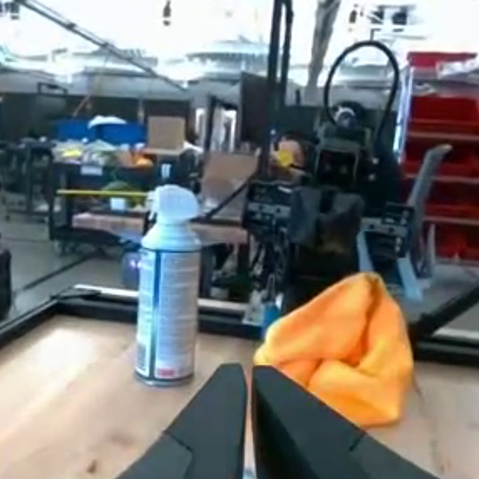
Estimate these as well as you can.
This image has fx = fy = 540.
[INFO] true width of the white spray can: 65 millimetres.
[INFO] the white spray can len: 222 millimetres.
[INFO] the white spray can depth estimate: 593 millimetres.
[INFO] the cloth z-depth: 596 millimetres.
